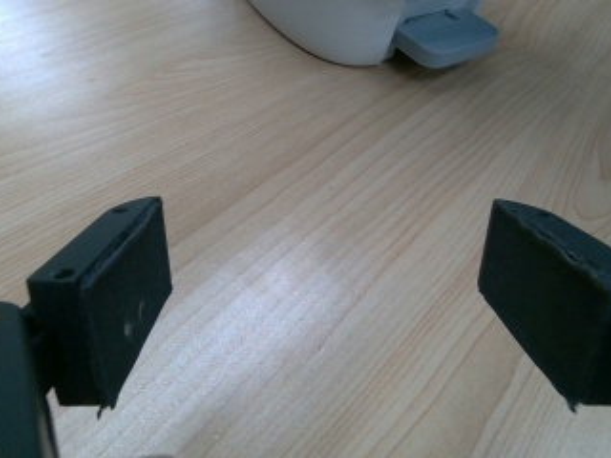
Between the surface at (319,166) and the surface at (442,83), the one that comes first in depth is the surface at (319,166).
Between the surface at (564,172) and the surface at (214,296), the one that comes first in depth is the surface at (214,296).
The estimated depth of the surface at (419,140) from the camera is 25cm.
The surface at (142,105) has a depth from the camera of 23cm.
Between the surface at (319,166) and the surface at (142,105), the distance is 11cm.
